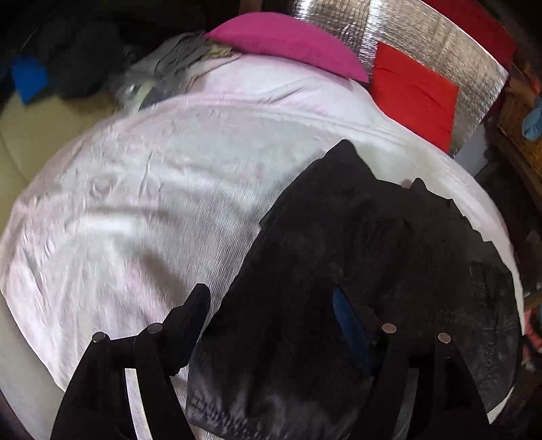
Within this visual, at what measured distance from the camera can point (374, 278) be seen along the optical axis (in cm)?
13.4

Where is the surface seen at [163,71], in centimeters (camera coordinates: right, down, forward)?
(-22.8, -34.7, 30.1)

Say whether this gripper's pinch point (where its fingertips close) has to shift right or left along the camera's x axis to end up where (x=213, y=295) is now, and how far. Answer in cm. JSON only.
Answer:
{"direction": "left", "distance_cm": 4.6}

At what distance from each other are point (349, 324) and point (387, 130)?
1.697 ft

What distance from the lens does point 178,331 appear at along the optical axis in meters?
0.070

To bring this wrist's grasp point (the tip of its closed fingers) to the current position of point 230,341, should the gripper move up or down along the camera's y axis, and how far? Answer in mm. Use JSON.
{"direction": "down", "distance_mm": 25}

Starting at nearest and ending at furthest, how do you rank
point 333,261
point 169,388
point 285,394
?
point 169,388
point 285,394
point 333,261

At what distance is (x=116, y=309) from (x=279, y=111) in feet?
1.381

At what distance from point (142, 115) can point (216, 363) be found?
439 mm

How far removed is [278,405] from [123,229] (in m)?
0.213

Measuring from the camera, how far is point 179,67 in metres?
0.331

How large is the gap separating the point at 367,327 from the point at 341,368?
46 millimetres

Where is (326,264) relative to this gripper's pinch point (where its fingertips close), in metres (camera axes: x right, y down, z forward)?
(0.038, -0.014, 0.006)

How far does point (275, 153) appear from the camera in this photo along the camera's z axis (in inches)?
10.78

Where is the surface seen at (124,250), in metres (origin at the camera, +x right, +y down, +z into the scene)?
(-0.145, 0.017, 0.172)

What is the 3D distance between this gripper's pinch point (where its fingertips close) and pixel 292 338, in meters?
0.037

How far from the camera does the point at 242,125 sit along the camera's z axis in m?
0.312

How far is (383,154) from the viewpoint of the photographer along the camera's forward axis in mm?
340

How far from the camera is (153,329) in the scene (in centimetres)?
6.8

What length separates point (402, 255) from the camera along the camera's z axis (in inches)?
5.79

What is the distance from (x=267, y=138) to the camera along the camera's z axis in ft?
0.966

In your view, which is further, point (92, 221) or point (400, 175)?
point (400, 175)

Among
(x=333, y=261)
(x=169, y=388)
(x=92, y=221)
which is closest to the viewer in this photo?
(x=169, y=388)

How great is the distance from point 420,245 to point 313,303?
0.398 ft

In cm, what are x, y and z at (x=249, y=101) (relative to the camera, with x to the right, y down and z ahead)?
(-4.5, -28.9, 39.1)

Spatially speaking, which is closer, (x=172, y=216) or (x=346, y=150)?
(x=172, y=216)

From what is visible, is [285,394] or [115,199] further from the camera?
[115,199]
